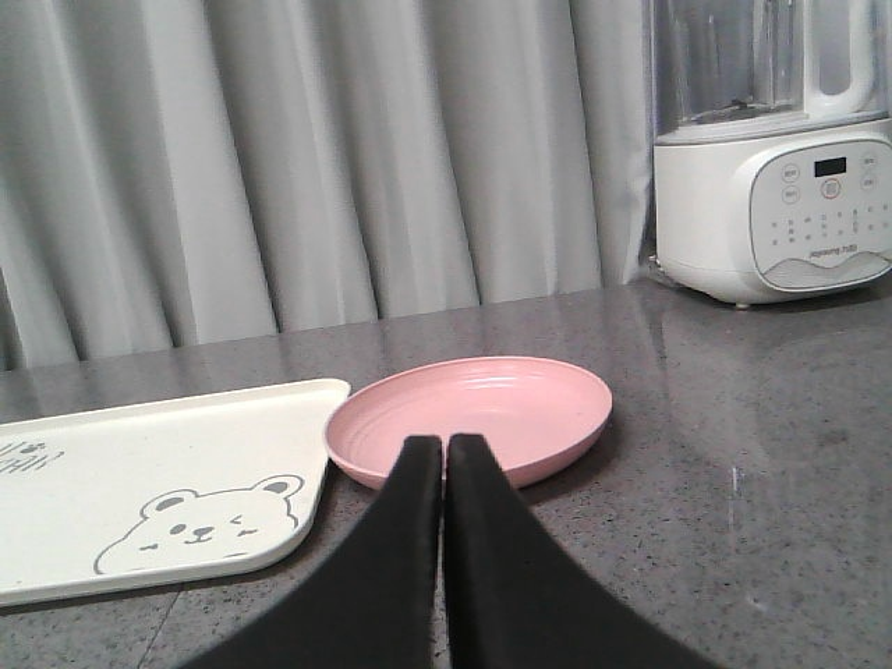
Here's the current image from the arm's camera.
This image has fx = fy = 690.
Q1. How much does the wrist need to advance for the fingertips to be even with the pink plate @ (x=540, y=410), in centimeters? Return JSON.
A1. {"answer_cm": 33.7}

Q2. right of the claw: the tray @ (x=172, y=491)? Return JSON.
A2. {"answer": false}

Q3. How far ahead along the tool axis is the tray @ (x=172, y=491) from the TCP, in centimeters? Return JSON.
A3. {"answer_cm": 29.4}

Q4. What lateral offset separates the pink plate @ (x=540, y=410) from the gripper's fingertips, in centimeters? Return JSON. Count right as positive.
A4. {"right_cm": 7.2}

